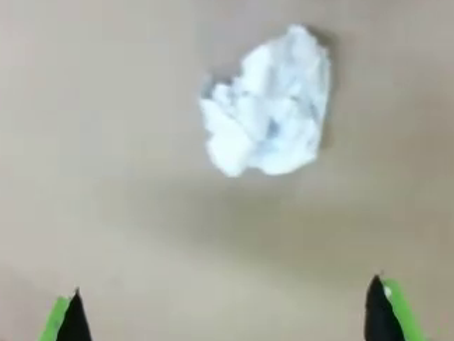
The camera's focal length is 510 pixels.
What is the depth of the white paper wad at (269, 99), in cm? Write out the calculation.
Actual size ≈ 5.4 cm
Edge pixels: (199, 102), (330, 98)
Size in pixels = √((330 − 199)² + (102 − 98)²) = 131 px
Distance = focal length × actual size ÷ size in pixels = 510 × 5.4 ÷ 131 = 21.0 cm
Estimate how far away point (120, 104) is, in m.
0.237
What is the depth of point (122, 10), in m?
0.228
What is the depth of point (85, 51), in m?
0.237
